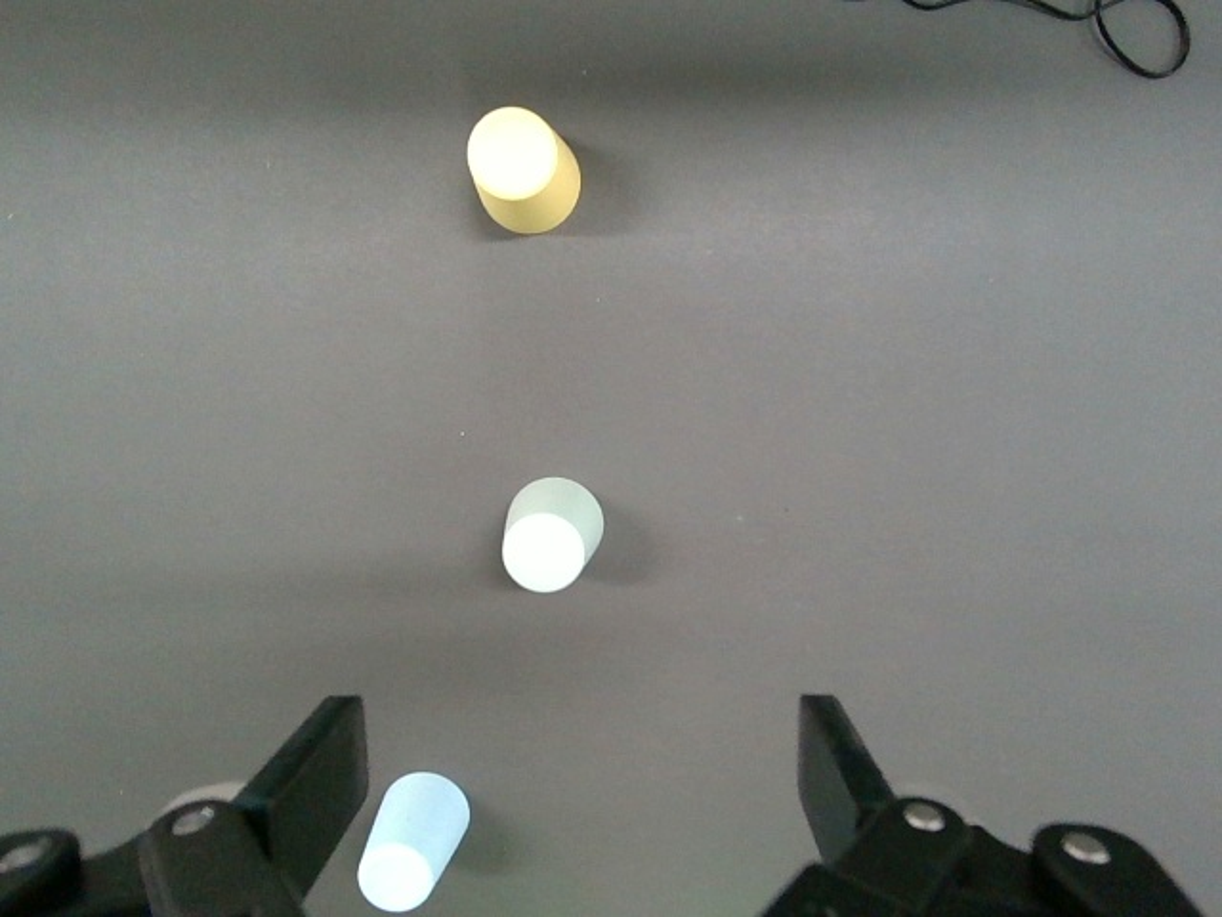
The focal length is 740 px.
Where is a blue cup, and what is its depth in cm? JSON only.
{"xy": [415, 841], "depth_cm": 55.1}
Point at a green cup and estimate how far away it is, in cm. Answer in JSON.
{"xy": [550, 537], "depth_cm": 50.5}
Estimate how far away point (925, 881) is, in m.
0.091
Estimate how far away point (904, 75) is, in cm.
52.9
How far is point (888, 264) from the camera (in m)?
0.551
